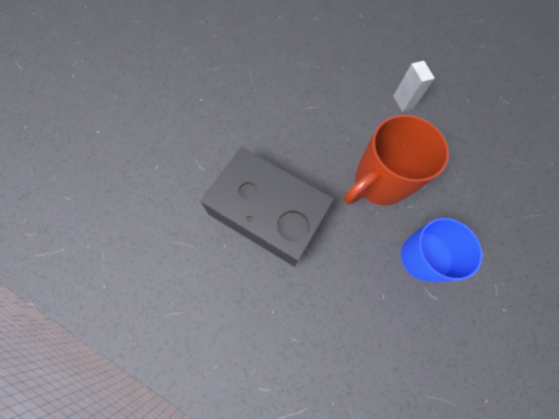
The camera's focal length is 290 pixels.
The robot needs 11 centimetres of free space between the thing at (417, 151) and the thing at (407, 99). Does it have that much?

no

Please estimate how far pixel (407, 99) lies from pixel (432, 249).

19 centimetres

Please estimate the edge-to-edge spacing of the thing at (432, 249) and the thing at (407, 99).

16 centimetres

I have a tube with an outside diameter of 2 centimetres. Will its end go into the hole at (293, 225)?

yes

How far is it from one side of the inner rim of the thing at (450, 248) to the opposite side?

6 centimetres

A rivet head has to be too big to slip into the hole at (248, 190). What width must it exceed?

2 centimetres

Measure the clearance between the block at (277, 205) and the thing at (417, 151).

1 centimetre

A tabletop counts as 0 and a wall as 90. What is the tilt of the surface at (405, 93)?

90°

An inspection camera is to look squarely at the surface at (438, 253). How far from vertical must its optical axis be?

0°

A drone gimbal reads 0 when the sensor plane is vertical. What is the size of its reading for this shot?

70°

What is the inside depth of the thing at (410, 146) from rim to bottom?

7 centimetres

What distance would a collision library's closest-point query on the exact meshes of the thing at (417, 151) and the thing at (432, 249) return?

3 centimetres

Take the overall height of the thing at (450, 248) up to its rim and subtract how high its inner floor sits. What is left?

4 centimetres

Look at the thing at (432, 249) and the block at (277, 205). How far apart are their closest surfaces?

9 centimetres

